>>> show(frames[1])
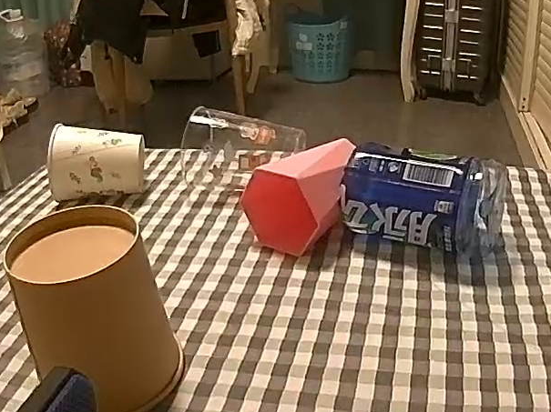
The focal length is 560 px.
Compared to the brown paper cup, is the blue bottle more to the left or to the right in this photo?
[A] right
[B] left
A
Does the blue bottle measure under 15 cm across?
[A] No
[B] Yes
B
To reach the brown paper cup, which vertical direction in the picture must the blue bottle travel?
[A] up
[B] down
B
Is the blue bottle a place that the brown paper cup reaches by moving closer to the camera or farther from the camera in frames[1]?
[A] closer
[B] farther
B
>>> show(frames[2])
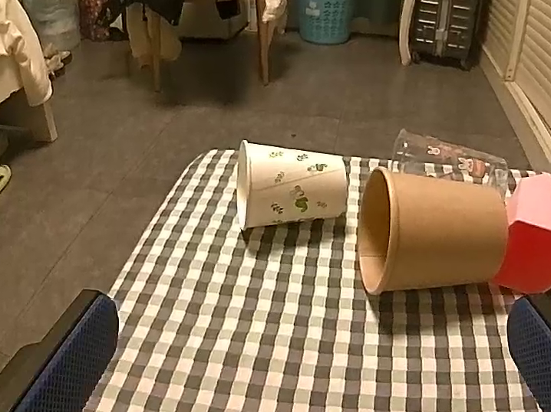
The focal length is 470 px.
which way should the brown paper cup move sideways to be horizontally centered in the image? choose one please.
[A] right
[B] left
B
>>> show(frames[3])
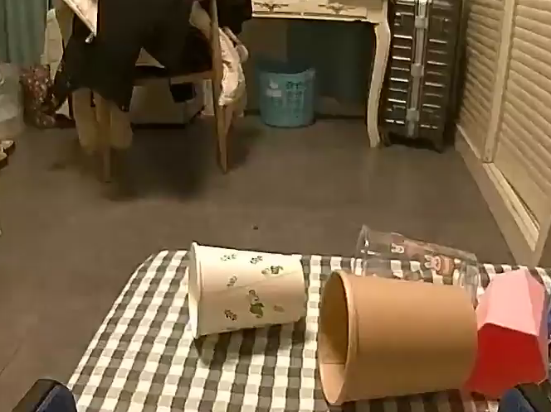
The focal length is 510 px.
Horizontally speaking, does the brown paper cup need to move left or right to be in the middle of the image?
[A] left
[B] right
A
